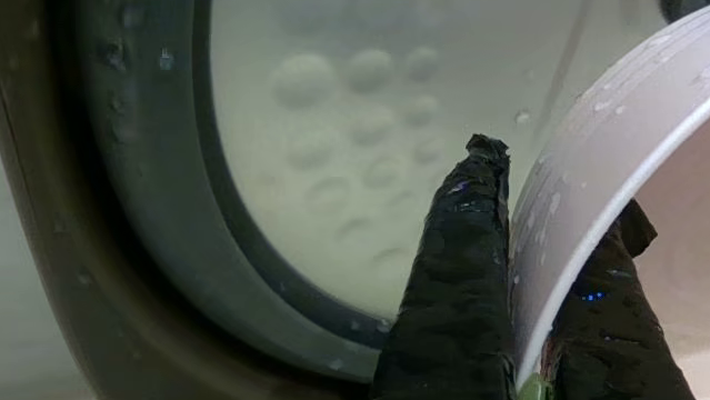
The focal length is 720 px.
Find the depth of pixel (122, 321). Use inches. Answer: Approximately 6.0in.
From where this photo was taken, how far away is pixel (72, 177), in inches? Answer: Roughly 5.2in.
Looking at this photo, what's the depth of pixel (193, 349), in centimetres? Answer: Maybe 16.4cm.
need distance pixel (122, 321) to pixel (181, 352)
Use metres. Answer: Roughly 0.016m in a straight line.
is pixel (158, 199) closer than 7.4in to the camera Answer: Yes
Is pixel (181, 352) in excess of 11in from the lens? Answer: No
